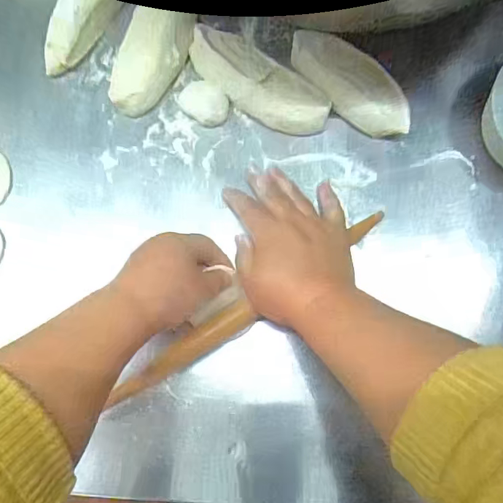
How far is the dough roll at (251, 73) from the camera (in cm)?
43.4
